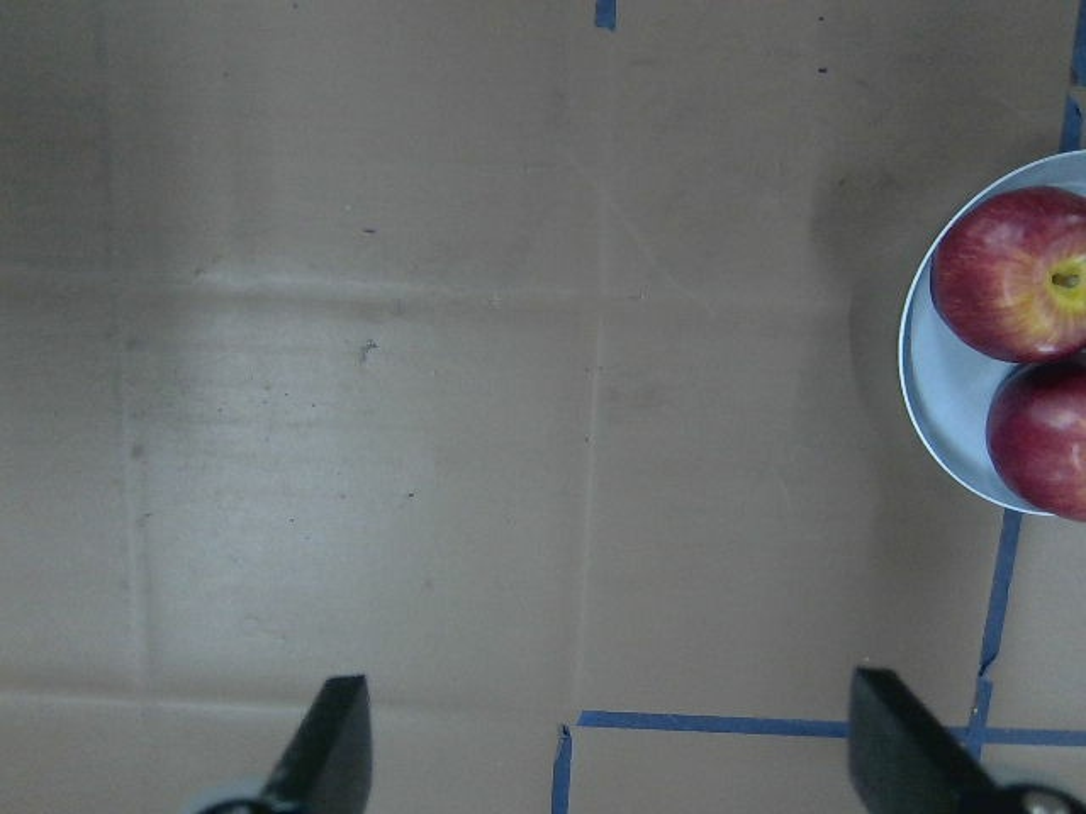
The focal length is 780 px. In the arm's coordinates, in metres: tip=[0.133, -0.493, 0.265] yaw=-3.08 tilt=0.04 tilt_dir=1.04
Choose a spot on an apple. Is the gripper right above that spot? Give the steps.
Apple: pixel (1008, 263)
Spot straight below the gripper: (580, 455)
Gap right in the picture ≈ 0.184 m
Gap up in the picture ≈ 0.095 m
Picture right, in the arm's axes = (cos(yaw), sin(yaw)) = (cos(-3.08), sin(-3.08)) = (-0.998, -0.062)
Picture up, in the arm's axes = (-sin(yaw), cos(yaw)) = (0.062, -0.998)
Move = gap right × picture right + gap up × picture up = 0.184 × (-0.998, -0.062) + 0.095 × (0.062, -0.998) = (-0.178, -0.106) m
New position = tip + move = (0.133, -0.493) + (-0.178, -0.106) = (-0.045, -0.599) m
Distance to move = √((-0.178)² + (-0.106)²) = 0.207 m
Lined up (within 0.02 m)? 0.207 ≥ 0.02, so no
